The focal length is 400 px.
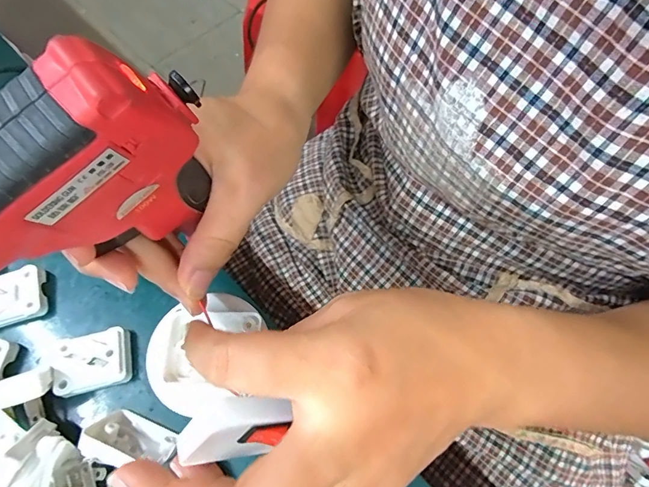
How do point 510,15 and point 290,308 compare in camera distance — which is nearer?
point 510,15

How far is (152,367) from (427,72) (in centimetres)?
21.2

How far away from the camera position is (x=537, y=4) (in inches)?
6.52

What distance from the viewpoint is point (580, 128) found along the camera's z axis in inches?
6.53

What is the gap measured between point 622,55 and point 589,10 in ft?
0.07

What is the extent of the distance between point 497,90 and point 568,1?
0.133 feet

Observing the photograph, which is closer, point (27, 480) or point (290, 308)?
point (27, 480)

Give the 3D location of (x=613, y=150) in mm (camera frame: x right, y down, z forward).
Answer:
(114, -36, 159)

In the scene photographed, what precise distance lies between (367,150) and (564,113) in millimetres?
212

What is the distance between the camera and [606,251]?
8.06 inches

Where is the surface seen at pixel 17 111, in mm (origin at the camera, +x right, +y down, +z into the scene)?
(-81, -35, 105)

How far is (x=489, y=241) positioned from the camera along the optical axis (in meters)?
0.29

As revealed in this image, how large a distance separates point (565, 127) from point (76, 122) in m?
0.18

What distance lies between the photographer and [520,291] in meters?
0.29

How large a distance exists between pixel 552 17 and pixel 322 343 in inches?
6.21

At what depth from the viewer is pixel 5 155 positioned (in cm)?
10.5

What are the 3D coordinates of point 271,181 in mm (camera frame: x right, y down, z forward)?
(-26, -30, 193)

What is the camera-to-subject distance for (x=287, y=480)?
0.12 m

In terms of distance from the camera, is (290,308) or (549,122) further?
(290,308)

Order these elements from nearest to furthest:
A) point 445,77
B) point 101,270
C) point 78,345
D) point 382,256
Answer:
point 101,270
point 445,77
point 78,345
point 382,256

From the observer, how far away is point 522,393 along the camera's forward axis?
166 mm

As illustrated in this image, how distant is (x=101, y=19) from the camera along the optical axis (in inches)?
56.63

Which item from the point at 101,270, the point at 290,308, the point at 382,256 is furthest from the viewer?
the point at 290,308
